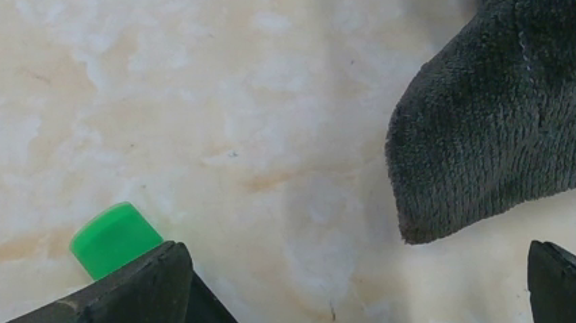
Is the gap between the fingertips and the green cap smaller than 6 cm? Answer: no
